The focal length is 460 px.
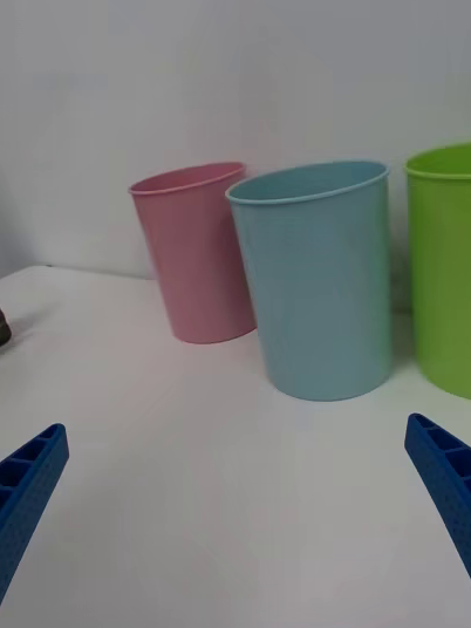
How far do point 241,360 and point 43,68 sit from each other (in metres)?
0.598

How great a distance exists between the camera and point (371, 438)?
42.4 centimetres

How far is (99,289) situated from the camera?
2.958 feet

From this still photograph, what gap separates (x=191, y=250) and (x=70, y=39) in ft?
1.376

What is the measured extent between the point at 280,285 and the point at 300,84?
25.9 centimetres

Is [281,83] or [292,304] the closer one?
[292,304]

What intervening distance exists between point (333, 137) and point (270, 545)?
43.3 centimetres

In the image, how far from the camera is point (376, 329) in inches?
17.99

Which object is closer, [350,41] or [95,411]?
[350,41]

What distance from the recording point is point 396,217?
21.75 inches

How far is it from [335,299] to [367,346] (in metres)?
0.070

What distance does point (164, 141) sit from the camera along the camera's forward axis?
694mm

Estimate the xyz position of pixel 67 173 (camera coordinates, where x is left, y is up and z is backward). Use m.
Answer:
(0.322, 0.269, -0.873)

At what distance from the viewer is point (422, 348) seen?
0.463 m

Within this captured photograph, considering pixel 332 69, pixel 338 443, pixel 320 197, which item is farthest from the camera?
pixel 332 69

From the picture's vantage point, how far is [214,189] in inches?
20.34

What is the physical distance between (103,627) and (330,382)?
282 mm

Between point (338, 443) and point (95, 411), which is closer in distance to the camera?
point (338, 443)

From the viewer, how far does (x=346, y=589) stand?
31.6cm

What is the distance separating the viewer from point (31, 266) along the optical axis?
1.112 m

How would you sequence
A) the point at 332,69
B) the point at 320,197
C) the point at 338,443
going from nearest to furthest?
the point at 320,197
the point at 338,443
the point at 332,69

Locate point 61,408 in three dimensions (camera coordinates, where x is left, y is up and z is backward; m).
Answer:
(0.215, -0.116, -0.569)

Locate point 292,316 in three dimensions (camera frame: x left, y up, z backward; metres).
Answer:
(-0.054, -0.003, -0.441)
